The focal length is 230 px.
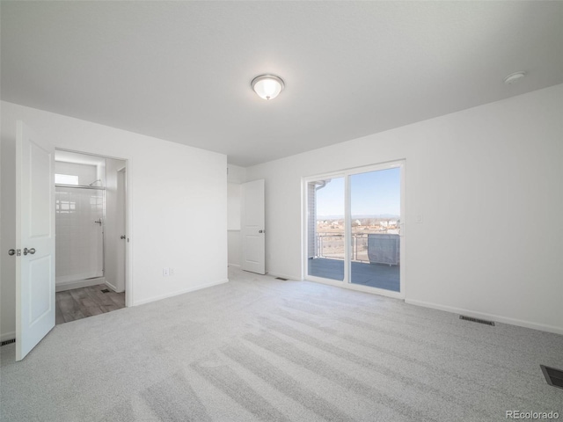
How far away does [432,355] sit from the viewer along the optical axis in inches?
80.0

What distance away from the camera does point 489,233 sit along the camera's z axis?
2727 millimetres

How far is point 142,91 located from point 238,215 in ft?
15.5

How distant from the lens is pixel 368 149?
374 centimetres

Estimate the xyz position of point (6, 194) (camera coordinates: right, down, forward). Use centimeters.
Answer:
(-297, -18, 249)

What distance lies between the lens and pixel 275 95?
230 cm

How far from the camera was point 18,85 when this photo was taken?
2.22 meters

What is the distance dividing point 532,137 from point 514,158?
250mm

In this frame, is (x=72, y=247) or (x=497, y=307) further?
(x=72, y=247)

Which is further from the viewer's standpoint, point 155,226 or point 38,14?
point 155,226

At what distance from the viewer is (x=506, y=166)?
2639mm

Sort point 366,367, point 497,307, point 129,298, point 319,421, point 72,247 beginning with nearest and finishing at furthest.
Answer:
1. point 319,421
2. point 366,367
3. point 497,307
4. point 129,298
5. point 72,247

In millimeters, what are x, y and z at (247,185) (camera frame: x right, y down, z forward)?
(-806, -617, 5488)

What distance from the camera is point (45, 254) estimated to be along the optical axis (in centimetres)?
251

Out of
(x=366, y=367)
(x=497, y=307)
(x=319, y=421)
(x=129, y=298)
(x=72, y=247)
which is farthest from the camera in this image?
(x=72, y=247)

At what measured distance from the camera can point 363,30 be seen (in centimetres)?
163

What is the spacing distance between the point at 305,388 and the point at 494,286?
8.40 feet

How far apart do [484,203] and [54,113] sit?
5296 mm

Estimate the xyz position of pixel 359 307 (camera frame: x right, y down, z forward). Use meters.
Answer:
(1.07, 1.32, 3.16)

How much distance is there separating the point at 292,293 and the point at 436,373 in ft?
7.39

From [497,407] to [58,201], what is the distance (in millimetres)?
6764

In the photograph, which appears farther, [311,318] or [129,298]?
[129,298]

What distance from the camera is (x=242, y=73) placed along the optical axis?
2084 millimetres
